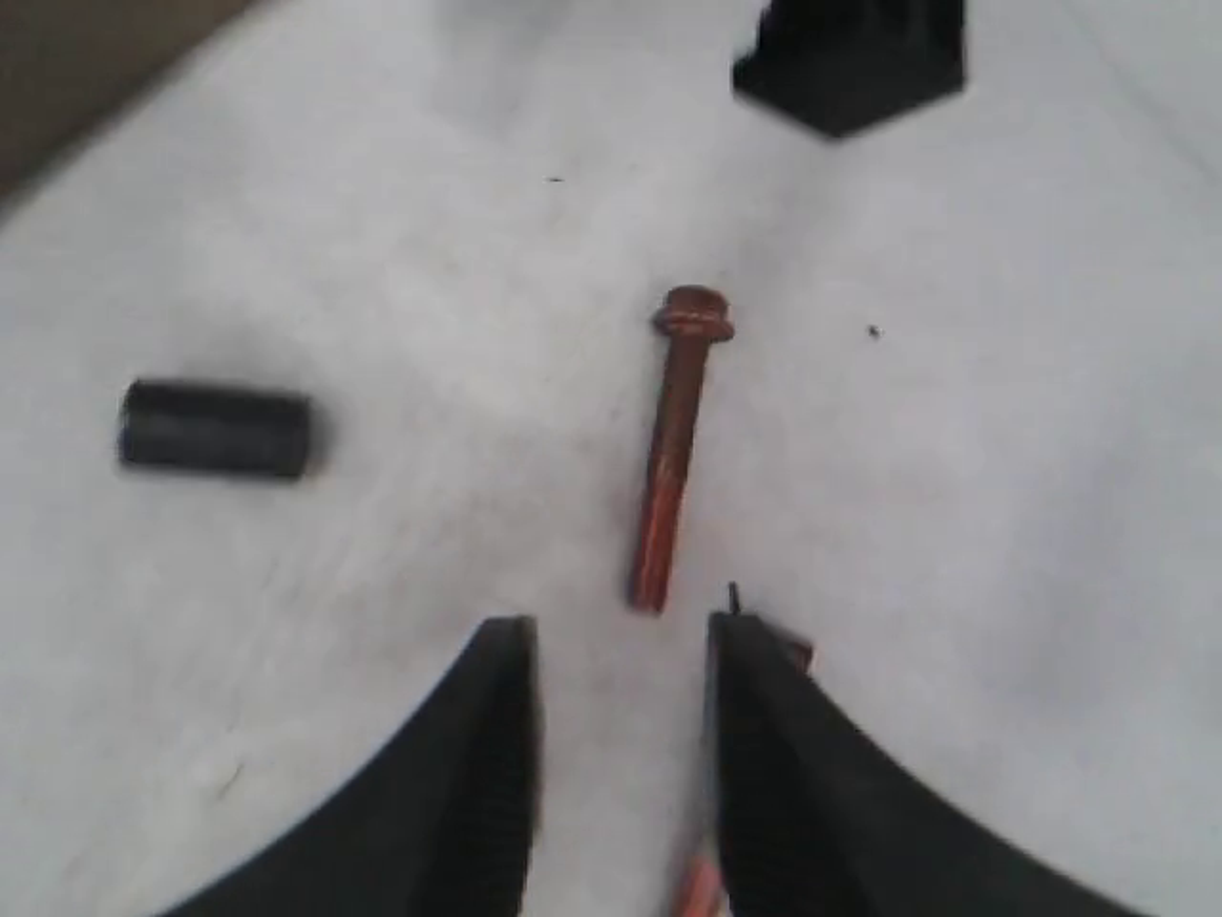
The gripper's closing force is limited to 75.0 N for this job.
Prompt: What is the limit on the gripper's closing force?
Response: The closing force is limited to 75.0 N.

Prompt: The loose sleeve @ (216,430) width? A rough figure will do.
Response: 18 mm

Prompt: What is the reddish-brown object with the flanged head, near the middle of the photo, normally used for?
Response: Fastening parts together

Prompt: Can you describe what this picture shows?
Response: A pale, slightly marked surface holds a rust-coloured bolt, a short black cylinder and a few partly visible items, with two dark gripper fingers at the bottom.

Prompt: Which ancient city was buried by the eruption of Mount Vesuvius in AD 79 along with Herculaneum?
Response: Pompeii

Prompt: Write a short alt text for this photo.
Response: A reddish-brown bolt and a black cylinder lie on a pale surface in front of dark gripper fingers.

